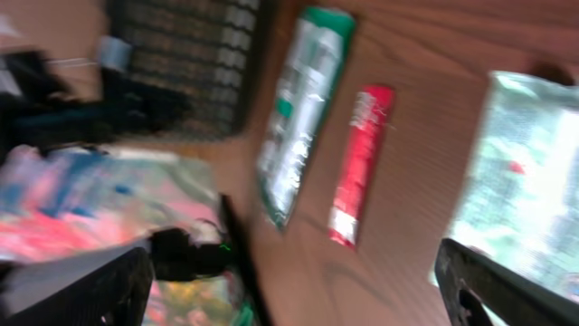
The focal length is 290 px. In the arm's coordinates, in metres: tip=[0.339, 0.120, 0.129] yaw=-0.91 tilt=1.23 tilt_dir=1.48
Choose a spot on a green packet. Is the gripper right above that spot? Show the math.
Green packet: pixel (324, 26)
Where the gripper would land: (526, 260)
Error right in the image ≈ -0.150 m
Error up in the image ≈ 0.253 m
Image right, in the arm's axes = (cos(yaw), sin(yaw)) = (cos(-0.91), sin(-0.91)) = (0.614, -0.790)
Image up, in the arm's axes = (-sin(yaw), cos(yaw)) = (0.790, 0.614)
Move = error right × image right + error up × image up = -0.150 × (0.614, -0.790) + 0.253 × (0.790, 0.614) = (0.108, 0.274) m
Goal = tip + move = (0.339, 0.120) + (0.108, 0.274) = (0.447, 0.394) m
Length of the move = √(0.108² + 0.274²) = 0.295 m
Lined up (within 0.02 m)? 0.295 ≥ 0.02, so no
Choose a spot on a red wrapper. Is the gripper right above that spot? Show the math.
Red wrapper: pixel (376, 95)
Where the gripper would land: (526, 260)
Error right in the image ≈ -0.090 m
Error up in the image ≈ 0.137 m
Image right, in the arm's axes = (cos(yaw), sin(yaw)) = (cos(-0.91), sin(-0.91)) = (0.614, -0.790)
Image up, in the arm's axes = (-sin(yaw), cos(yaw)) = (0.790, 0.614)
Move = error right × image right + error up × image up = -0.090 × (0.614, -0.790) + 0.137 × (0.790, 0.614) = (0.053, 0.155) m
Goal = tip + move = (0.339, 0.120) + (0.053, 0.155) = (0.392, 0.275) m
Length of the move = √(0.053² + 0.155²) = 0.164 m
Lined up (within 0.02 m)? 0.164 ≥ 0.02, so no
